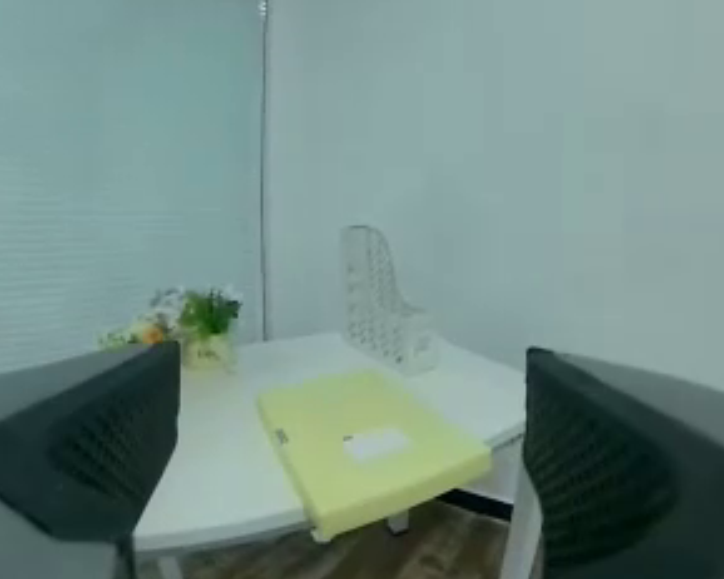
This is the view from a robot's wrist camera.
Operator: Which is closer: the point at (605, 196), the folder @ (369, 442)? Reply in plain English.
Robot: When the point at (605, 196) and the folder @ (369, 442) are compared by distance to the camera, the closer is the folder @ (369, 442).
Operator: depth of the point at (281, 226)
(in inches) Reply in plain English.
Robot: In this image, the depth of the point at (281, 226) is roughly 55.2 inches.
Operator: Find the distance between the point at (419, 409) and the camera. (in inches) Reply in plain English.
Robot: By my estimate, the point at (419, 409) is 24.9 inches from the camera.
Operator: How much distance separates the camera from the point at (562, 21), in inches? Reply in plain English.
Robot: The distance between the camera and the point at (562, 21) comes out to 34.2 inches.
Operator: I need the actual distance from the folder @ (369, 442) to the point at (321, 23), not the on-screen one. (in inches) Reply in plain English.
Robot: A string stretched from the folder @ (369, 442) to the point at (321, 23) would measure 62.8 inches.
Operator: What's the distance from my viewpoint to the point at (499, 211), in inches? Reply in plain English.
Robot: From where the picture was taken, the point at (499, 211) is about 44.0 inches away.
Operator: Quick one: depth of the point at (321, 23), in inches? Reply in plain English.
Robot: From where the picture was taken, the point at (321, 23) is about 53.7 inches away.
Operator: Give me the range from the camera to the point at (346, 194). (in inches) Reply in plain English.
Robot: Measured from the camera, the point at (346, 194) is 56.2 inches away.
